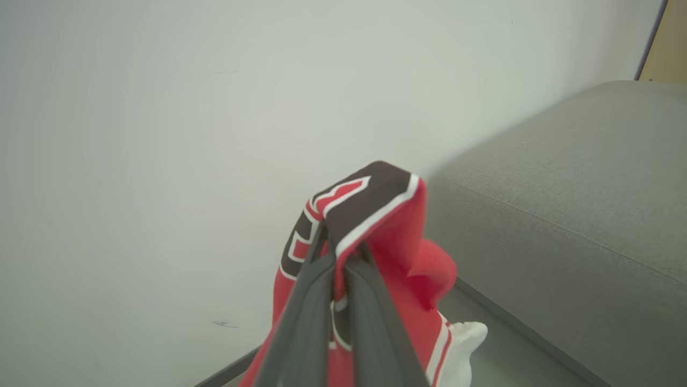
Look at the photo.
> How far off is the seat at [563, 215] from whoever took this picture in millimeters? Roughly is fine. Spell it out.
four hundred nine millimetres
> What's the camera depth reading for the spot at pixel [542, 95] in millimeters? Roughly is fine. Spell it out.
eight hundred ten millimetres
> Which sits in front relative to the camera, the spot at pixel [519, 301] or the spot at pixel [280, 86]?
the spot at pixel [280, 86]
